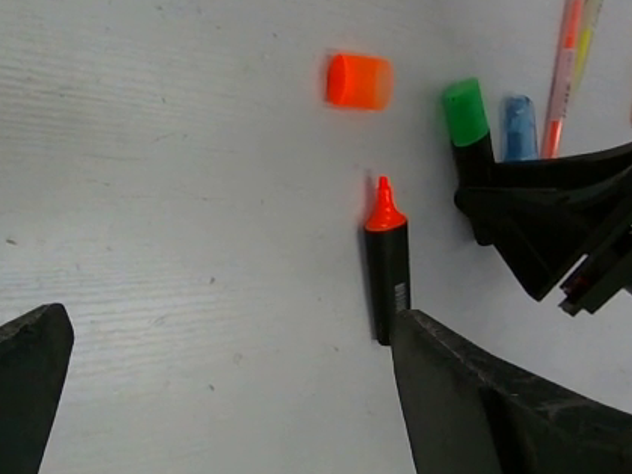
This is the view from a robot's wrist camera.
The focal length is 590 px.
Of point 284,160 and point 56,242, the camera is closer to point 56,242.
The vector from point 284,160 to point 56,242 has a length of 4.6 in.
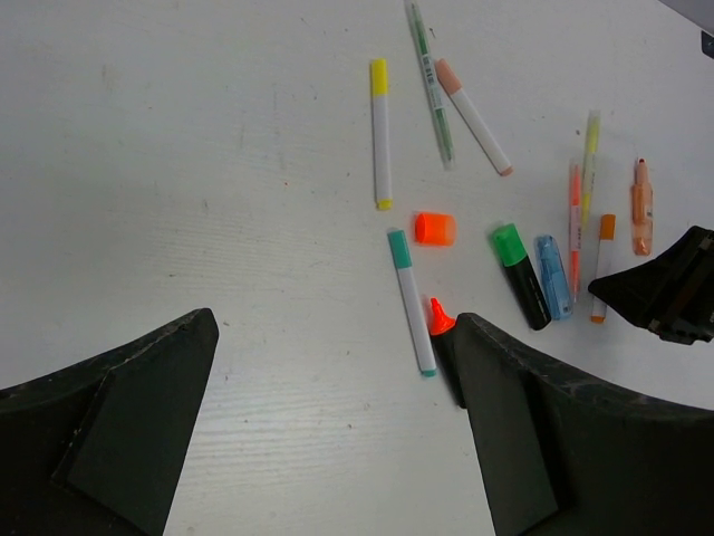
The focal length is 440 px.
Of point 235,26 and point 461,50, the camera is closer to point 235,26.
The vector from point 461,50 to point 623,64 has a length of 10.3 in.
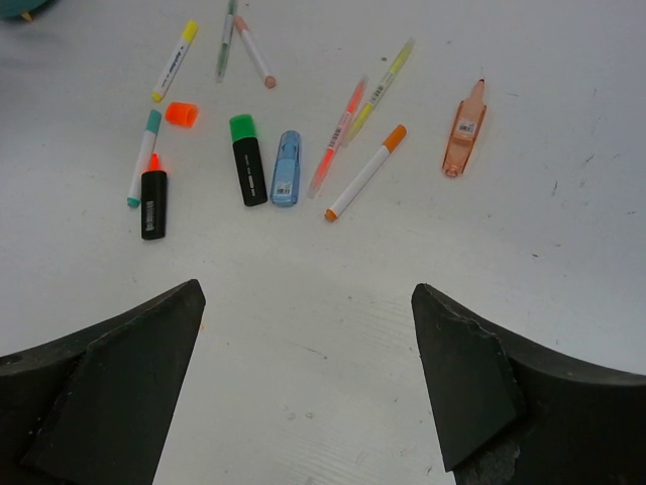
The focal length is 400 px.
Of point 260,84 and point 564,318, the camera is closer to point 564,318.
The vector from point 121,142 to point 449,402 has a length of 18.8 in.
